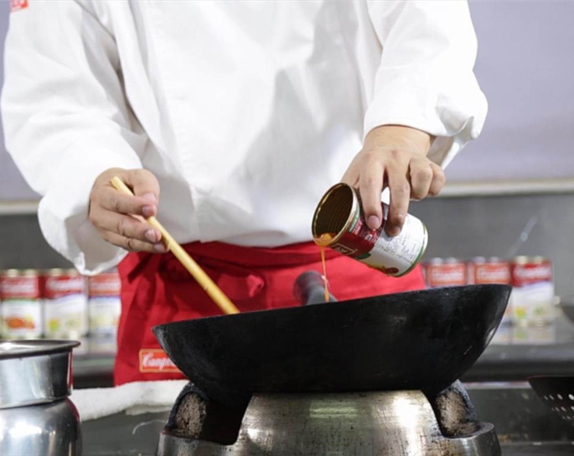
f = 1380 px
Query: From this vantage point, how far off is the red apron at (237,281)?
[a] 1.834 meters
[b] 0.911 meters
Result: a
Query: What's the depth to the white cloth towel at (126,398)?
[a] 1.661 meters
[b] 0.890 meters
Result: a
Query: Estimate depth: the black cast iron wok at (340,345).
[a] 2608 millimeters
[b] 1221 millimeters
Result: b
